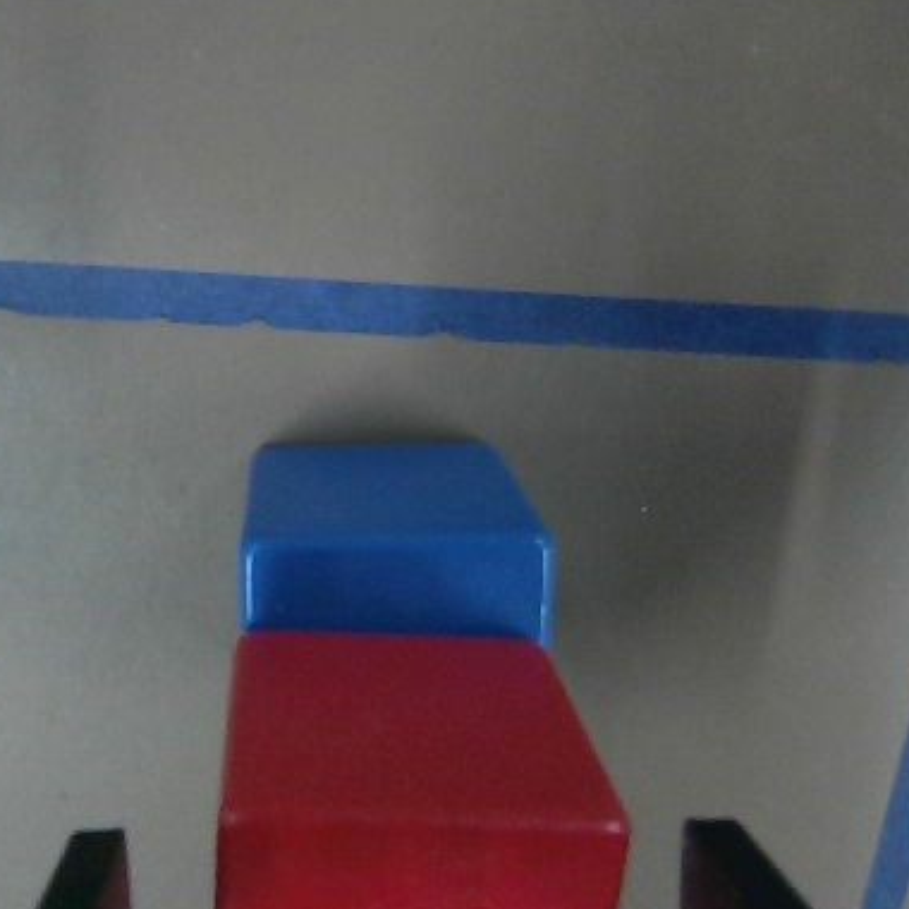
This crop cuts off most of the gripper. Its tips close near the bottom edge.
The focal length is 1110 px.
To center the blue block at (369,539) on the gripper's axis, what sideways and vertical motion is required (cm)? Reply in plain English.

To center the blue block at (369,539) on the tool axis, the gripper moves 0.4 centimetres left and 4.5 centimetres up.

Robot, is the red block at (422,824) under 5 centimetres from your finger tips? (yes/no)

yes

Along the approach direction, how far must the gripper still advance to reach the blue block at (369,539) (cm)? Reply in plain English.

Along where the gripper points, the separation between its tips and the blue block at (369,539) is 1.8 centimetres.

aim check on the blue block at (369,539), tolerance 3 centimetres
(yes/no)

no

